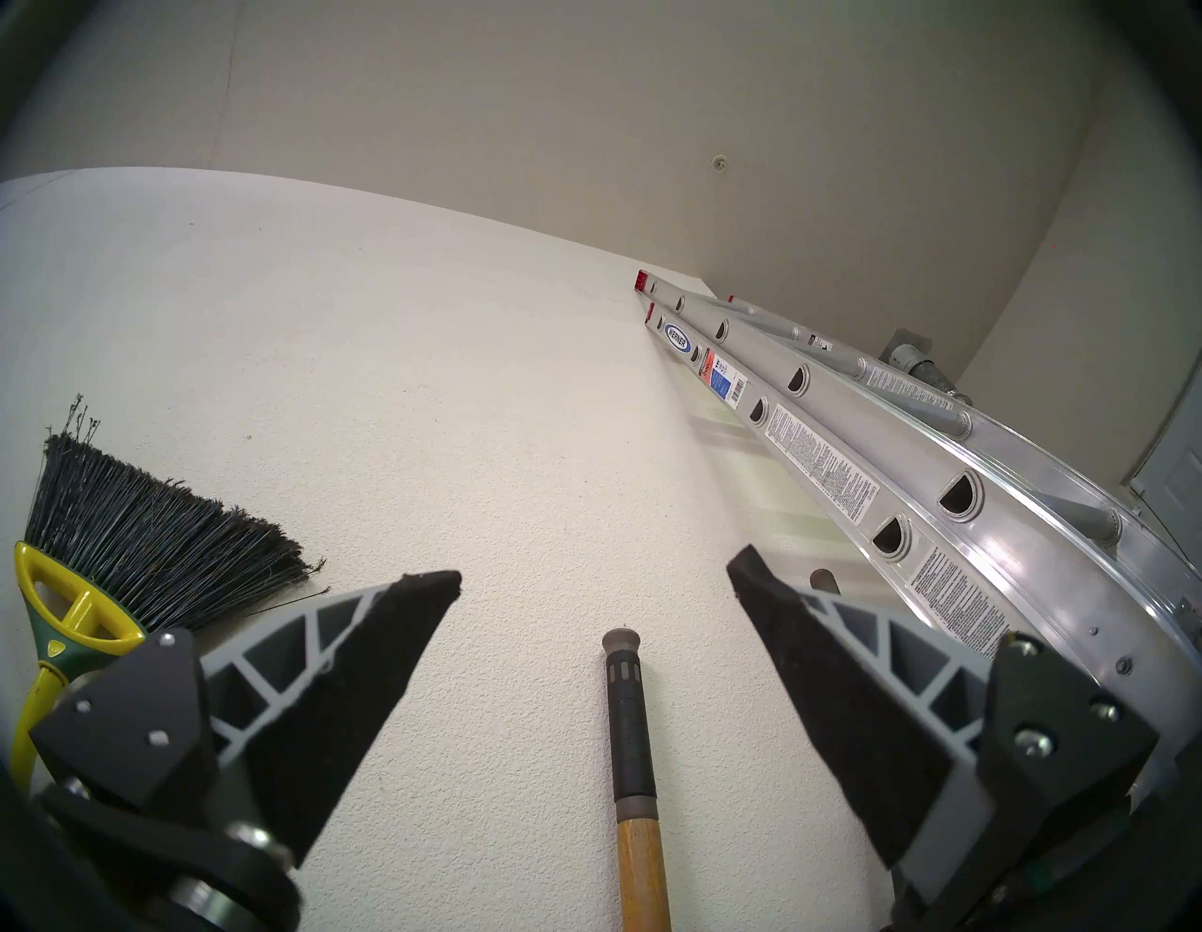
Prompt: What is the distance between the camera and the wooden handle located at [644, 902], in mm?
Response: 275 millimetres

